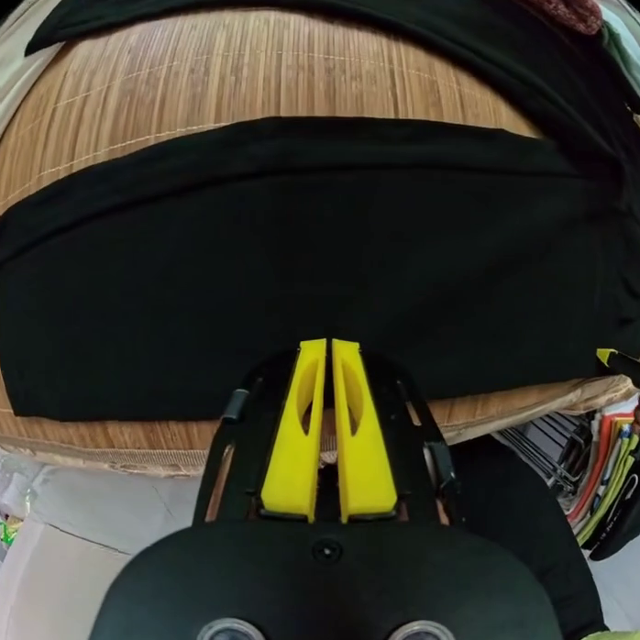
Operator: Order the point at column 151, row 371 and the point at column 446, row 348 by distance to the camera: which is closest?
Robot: The point at column 151, row 371
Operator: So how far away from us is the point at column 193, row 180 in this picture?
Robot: 15.1cm
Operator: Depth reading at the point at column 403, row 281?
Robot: 18.7cm
